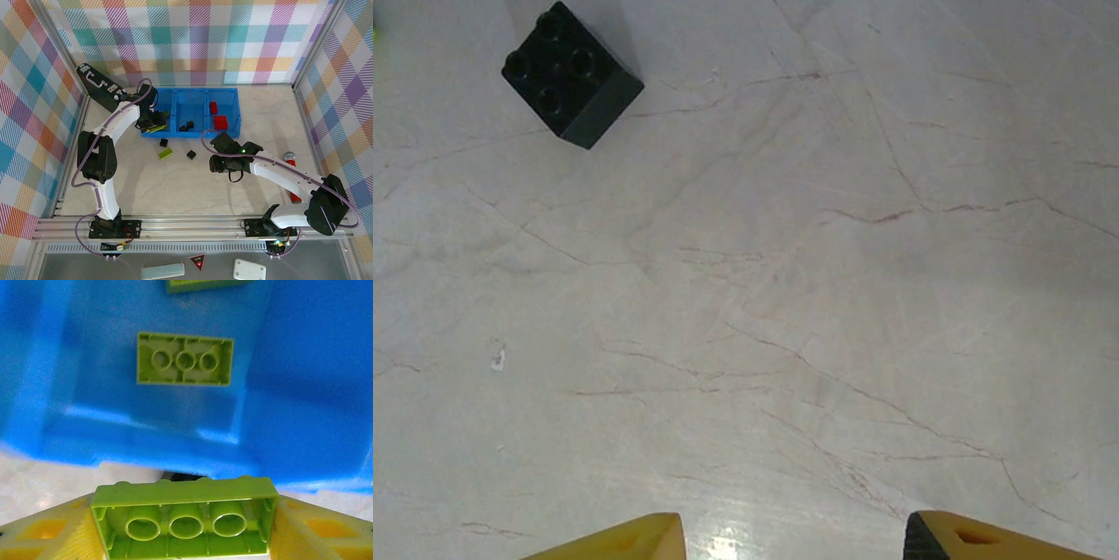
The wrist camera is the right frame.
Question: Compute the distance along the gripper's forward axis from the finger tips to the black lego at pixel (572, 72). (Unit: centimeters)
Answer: The black lego at pixel (572, 72) is 12.7 centimeters ahead.

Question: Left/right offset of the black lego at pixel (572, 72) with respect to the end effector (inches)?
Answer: Maybe 2.8 inches left.

